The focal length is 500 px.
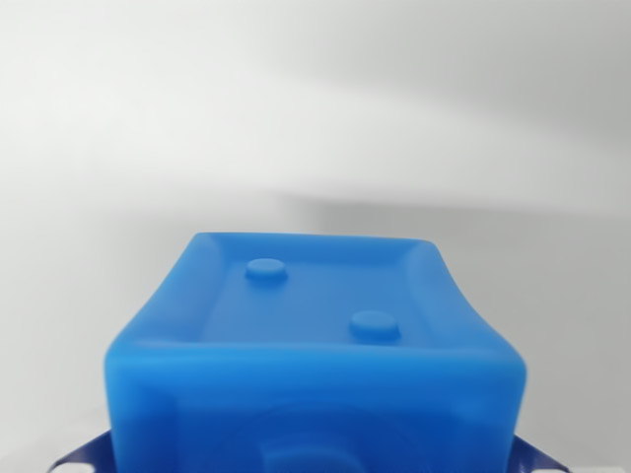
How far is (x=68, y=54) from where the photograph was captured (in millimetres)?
134

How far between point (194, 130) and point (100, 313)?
0.213 ft

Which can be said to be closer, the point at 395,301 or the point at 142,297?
the point at 395,301

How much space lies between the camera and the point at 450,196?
14.5 centimetres

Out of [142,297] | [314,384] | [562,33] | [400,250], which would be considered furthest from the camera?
[142,297]

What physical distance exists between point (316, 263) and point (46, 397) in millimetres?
119

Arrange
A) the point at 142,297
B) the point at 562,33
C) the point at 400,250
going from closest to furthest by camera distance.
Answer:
the point at 400,250 → the point at 562,33 → the point at 142,297

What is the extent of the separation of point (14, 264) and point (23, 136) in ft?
0.128

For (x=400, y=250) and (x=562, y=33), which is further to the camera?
(x=562, y=33)

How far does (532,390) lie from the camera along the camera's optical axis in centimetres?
16.3

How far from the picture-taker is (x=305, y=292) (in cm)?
8.7

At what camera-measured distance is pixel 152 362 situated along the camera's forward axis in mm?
67

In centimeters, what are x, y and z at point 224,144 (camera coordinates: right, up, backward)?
(-2.8, 2.6, -14.1)

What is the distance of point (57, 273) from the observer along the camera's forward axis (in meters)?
0.152

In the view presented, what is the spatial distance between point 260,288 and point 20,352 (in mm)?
114

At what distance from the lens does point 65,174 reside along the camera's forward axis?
0.143 metres

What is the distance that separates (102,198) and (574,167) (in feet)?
0.444

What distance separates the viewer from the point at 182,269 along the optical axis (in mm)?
91

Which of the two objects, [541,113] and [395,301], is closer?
[395,301]

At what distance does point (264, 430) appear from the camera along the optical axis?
70mm

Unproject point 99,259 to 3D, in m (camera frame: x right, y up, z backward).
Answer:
(-0.067, -0.006, -0.150)

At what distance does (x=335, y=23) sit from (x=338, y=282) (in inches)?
2.99

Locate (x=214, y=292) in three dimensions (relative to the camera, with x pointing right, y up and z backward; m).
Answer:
(-0.019, -0.009, -0.085)
